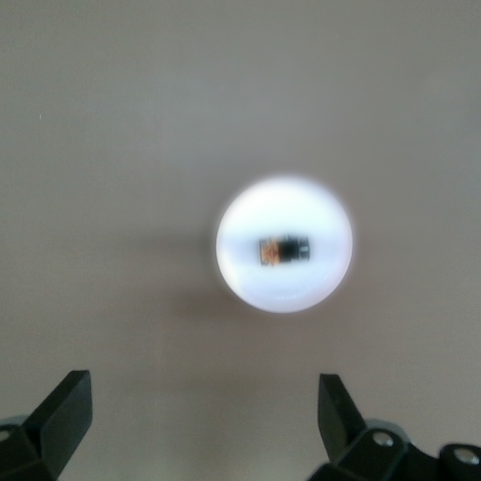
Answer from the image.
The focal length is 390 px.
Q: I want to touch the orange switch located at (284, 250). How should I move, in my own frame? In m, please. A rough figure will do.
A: Right by 0.08 meters, up by 0.01 meters, forward by 0.35 meters
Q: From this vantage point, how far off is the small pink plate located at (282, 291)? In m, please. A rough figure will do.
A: Approx. 0.55 meters
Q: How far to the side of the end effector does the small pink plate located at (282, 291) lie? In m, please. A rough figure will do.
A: Right by 0.08 meters
